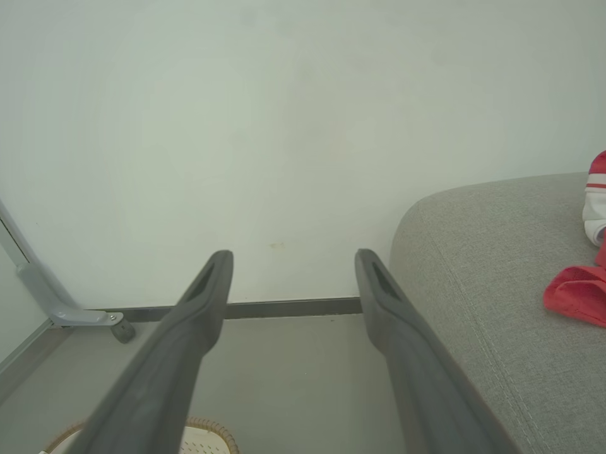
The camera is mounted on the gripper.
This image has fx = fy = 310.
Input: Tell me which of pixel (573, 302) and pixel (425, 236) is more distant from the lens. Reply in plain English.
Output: Looks like pixel (425, 236).
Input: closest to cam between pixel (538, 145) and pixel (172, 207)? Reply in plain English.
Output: The nearer one is pixel (538, 145).
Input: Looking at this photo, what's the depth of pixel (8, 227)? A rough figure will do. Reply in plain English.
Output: Roughly 29 in from the viewpoint.
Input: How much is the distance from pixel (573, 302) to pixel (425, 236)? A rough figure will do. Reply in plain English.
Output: My estimate is 8 in.
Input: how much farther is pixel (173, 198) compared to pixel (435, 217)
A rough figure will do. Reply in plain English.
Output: The gap is 9 in.
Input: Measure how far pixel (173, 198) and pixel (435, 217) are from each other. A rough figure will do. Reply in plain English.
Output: About 20 in.
